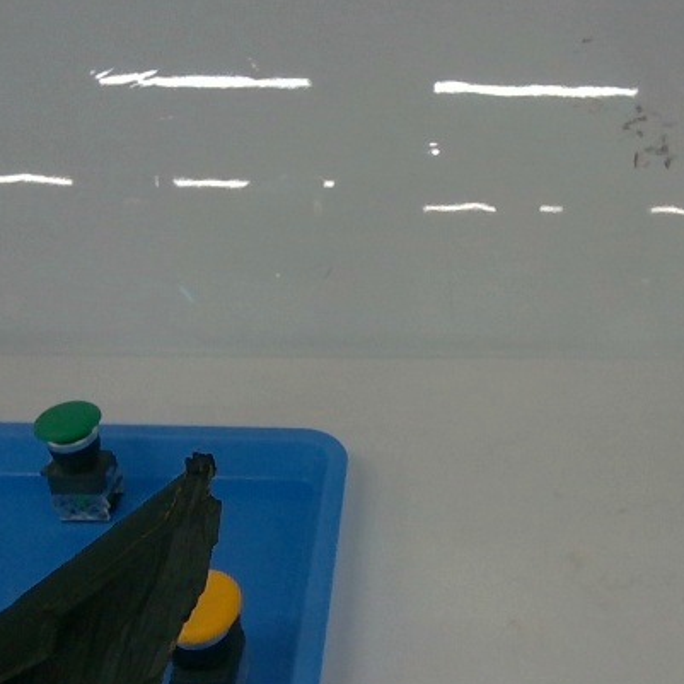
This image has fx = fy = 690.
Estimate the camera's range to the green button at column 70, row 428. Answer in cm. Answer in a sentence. In camera coordinates, the green button at column 70, row 428 has a depth of 41.2 cm.
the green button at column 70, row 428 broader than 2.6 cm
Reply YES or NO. YES
